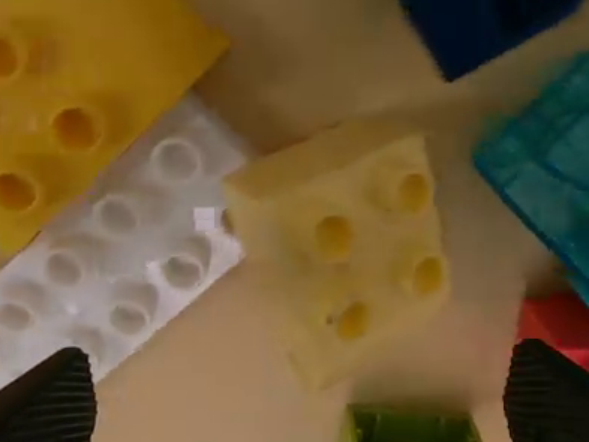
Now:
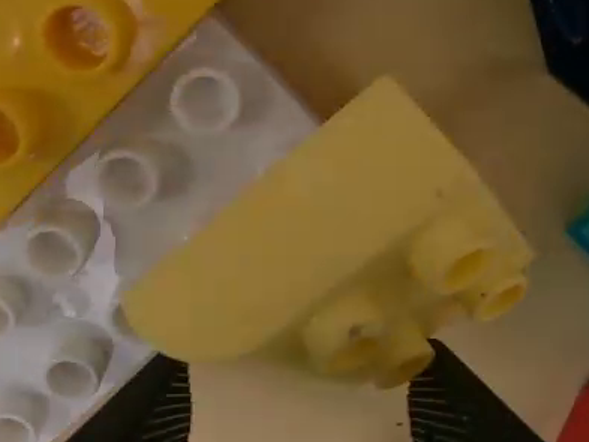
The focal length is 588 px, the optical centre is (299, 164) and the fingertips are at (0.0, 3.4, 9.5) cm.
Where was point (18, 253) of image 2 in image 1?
[39, 270]
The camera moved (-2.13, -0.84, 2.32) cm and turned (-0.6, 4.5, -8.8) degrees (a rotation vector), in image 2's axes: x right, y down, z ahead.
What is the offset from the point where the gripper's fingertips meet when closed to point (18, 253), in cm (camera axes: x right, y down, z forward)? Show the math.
In image 1: (39, 270)
Lens distortion: small
With the camera's turn undone = (39, 270) rotated by (0.6, -4.5, 8.8) degrees = (-31, 222)
Parallax in x = -31 − 18 = -49 px
Pixels from centre = -31 − 299 = -330 px
Depth = (focal length × move right − pixels from centre × move ahead) / parallax = (588 × (-2.13) − (-330) × 2.32) / (-49) = (-1252.44 − (-765.6)) / (-49) = -486.84 / (-49) = 9.9 cm
Right of the camera = (x − centre x) × depth / focal length = (18 − 299) × 9.9 / 588 = -4.7 cm
Down from the camera = (y − centre y) × depth / focal length = (253 − 164) × 9.9 / 588 = 1.5 cm
From the fingertips = (right, down, depth) − fingertips = (-4.7, 1.5, 9.9) − (0.0, 3.4, 9.5) = (-4.7, -1.9, 0.4) cm
Is that point where the fingertips would close? maybe
